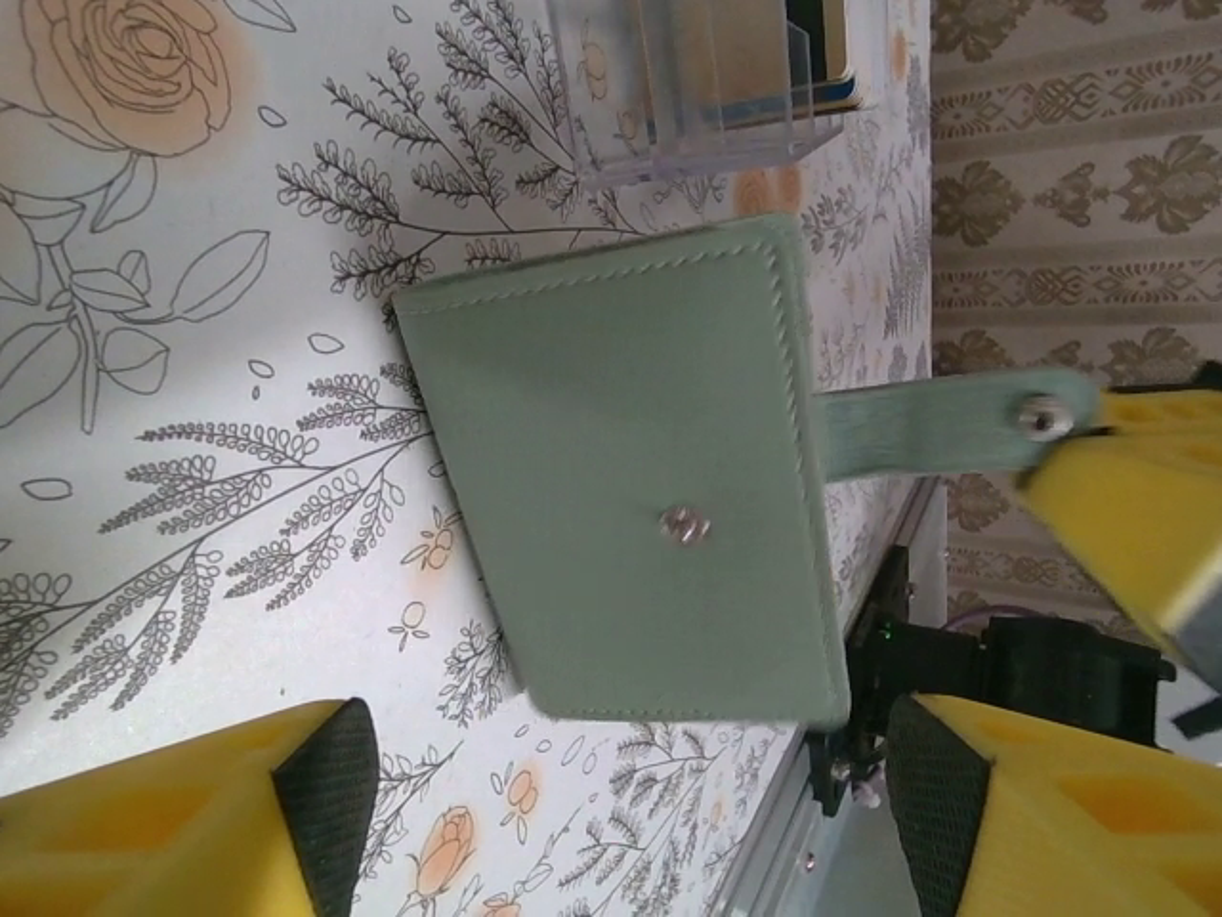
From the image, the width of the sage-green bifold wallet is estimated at 74 mm.
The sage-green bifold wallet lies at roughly 137 mm from the camera.
